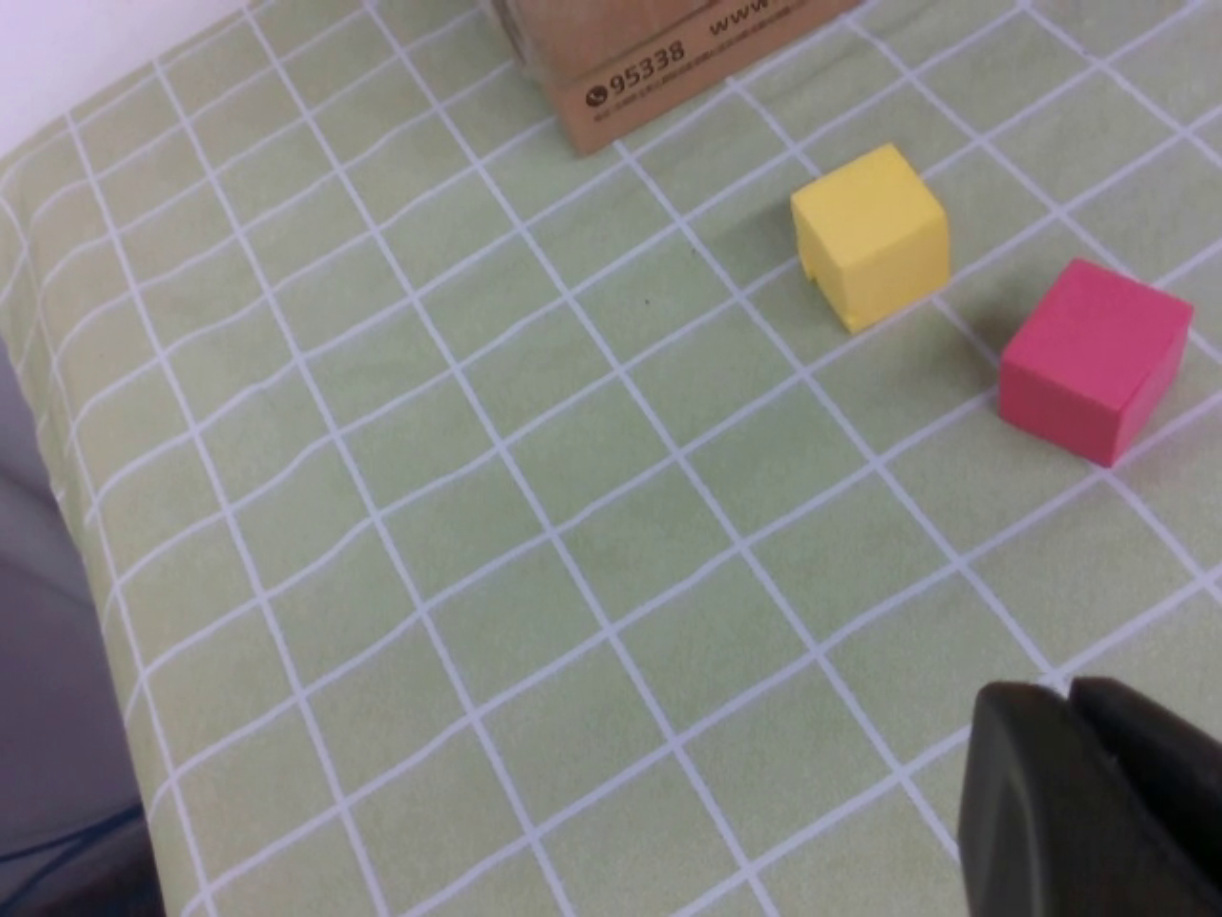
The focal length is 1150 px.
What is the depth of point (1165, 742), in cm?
9.6
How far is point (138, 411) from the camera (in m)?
0.437
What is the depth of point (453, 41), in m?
0.486
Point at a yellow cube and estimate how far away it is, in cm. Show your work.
Location: (871, 234)
Edges: (836, 170), (908, 305)
Span in the image = √((908 − 836)² + (305 − 170)²) = 153 px
Actual span ≈ 4.8 cm
Depth = focal length × actual span / span in the image = 1150 × 4.8 / 153 = 36.1 cm
